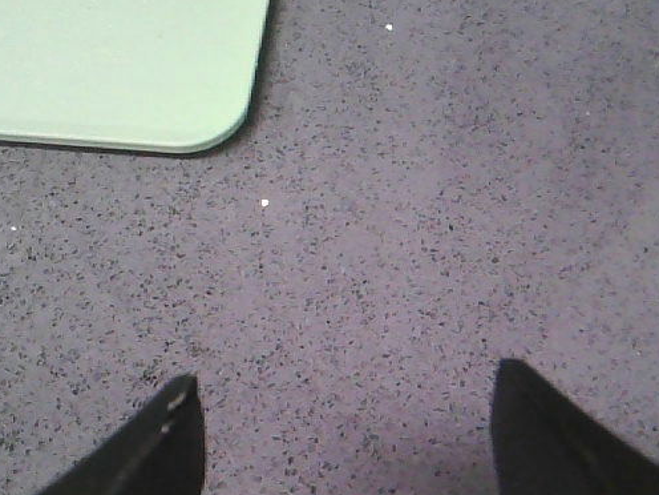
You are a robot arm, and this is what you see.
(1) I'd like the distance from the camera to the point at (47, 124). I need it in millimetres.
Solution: Seen from the camera, the point at (47, 124) lies at a depth of 354 mm.
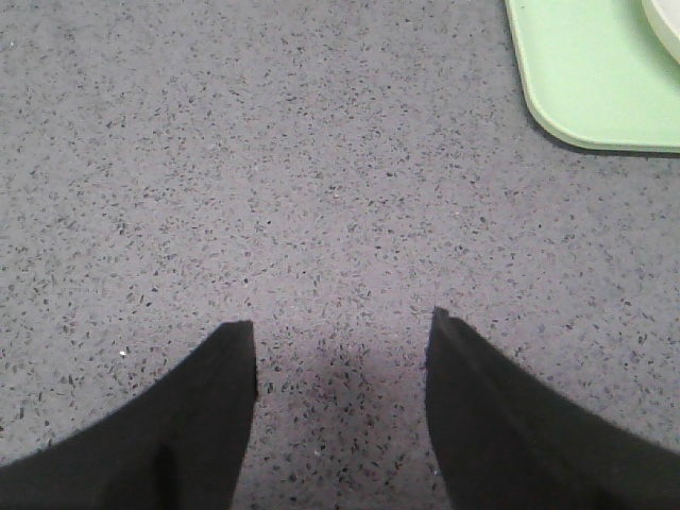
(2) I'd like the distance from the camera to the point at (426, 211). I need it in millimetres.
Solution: Seen from the camera, the point at (426, 211) lies at a depth of 265 mm.
